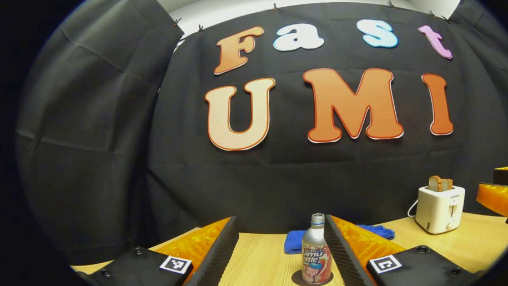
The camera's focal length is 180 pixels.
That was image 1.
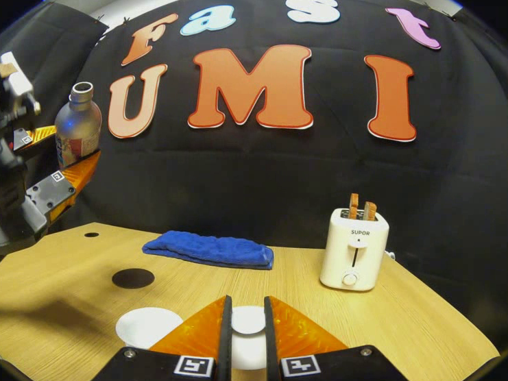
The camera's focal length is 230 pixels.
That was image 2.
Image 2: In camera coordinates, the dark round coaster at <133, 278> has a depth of 39.9 centimeters.
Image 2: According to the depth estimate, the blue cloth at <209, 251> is 54.5 centimeters from the camera.
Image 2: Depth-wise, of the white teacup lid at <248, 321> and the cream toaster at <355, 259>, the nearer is the white teacup lid.
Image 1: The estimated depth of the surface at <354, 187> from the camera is 50.6 centimeters.
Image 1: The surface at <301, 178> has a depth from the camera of 55.8 centimeters.
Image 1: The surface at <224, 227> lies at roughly 13.1 centimeters from the camera.
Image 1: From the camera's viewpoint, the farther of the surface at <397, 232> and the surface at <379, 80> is the surface at <379, 80>.
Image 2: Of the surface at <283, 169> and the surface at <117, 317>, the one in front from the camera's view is the surface at <117, 317>.
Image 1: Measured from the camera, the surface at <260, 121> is 62.4 centimeters away.
